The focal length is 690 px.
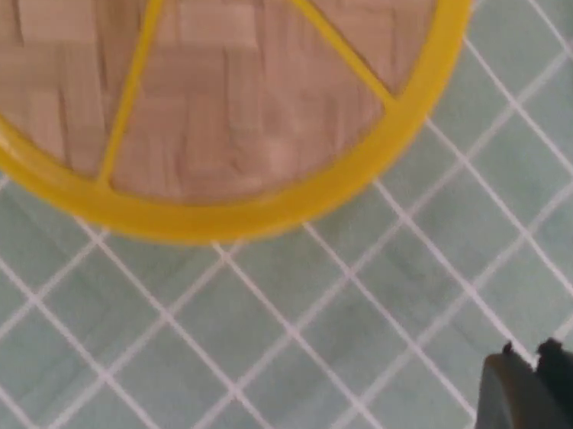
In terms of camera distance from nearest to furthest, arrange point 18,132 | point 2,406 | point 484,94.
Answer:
1. point 18,132
2. point 2,406
3. point 484,94

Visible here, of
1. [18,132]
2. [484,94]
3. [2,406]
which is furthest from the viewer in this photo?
[484,94]

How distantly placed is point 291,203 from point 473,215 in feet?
0.435

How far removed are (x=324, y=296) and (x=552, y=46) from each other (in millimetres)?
181

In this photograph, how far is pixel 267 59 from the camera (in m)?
0.275

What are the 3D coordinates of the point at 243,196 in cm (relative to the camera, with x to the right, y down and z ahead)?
(-1.7, -0.7, 27.3)

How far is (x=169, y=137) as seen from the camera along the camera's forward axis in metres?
0.270

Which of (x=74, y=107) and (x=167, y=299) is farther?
(x=167, y=299)

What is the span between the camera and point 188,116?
271 mm

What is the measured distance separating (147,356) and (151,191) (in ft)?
0.353

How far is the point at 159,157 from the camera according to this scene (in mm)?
269

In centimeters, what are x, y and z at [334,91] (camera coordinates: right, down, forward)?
(1.9, -4.9, 27.9)

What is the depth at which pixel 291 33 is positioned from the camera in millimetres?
276

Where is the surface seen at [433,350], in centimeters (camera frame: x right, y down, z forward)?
(7.6, 7.1, 35.9)

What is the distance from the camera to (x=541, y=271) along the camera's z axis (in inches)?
14.56

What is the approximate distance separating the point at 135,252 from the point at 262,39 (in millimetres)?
129

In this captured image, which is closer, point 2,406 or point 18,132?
point 18,132

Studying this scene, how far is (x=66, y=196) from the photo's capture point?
0.265 meters

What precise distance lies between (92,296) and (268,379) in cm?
9.7

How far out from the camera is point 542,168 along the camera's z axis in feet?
1.226

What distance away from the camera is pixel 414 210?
36.2 cm

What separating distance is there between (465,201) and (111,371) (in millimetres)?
200
